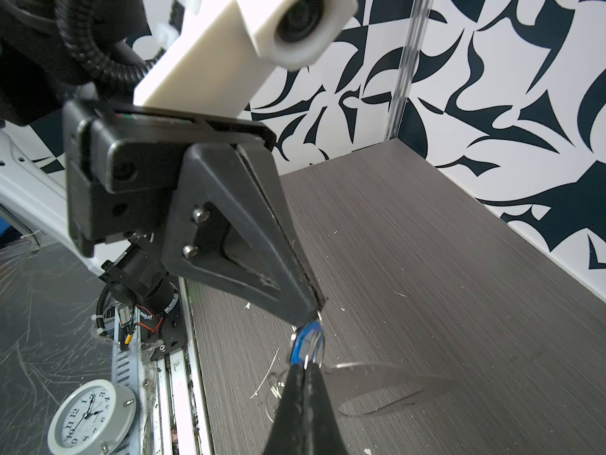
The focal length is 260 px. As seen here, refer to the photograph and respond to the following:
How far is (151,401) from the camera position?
1.247 ft

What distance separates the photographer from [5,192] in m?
0.309

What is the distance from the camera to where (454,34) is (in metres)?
0.614

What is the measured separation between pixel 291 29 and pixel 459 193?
0.716 meters

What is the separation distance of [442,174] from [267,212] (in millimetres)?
752

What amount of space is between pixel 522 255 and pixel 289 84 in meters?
0.653

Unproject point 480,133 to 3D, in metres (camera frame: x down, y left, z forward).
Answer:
(-0.216, -0.435, 0.625)

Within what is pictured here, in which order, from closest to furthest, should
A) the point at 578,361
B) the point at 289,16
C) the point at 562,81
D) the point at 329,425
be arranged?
the point at 329,425 → the point at 289,16 → the point at 578,361 → the point at 562,81

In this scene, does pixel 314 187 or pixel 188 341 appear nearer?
pixel 188 341

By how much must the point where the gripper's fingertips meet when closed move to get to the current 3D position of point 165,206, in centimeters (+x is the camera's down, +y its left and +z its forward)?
(-6.1, 6.4, 2.6)

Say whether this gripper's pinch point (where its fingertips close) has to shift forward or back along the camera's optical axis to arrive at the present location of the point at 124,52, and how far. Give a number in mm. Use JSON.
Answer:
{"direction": "forward", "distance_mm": 38}

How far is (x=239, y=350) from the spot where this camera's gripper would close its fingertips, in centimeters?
38.0

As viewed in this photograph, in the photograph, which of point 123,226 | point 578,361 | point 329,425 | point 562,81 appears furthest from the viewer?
point 562,81

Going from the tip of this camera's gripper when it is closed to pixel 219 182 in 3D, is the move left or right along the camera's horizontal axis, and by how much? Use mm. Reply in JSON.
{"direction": "left", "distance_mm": 32}

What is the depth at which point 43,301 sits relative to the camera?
1.609 feet

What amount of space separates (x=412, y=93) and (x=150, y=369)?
90.7 centimetres

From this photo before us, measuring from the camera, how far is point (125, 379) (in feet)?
1.315

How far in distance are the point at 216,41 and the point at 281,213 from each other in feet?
0.212

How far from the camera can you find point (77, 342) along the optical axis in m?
0.439

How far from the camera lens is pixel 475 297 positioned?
0.480 m

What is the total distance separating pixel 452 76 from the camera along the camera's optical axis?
0.648 m

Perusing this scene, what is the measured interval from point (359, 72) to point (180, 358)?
765mm

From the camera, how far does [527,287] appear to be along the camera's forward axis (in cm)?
49.2

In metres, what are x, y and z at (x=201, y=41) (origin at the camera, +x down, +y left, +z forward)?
(-0.061, 0.035, 0.089)

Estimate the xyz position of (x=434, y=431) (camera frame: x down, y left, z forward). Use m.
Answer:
(0.269, -0.185, 0.354)
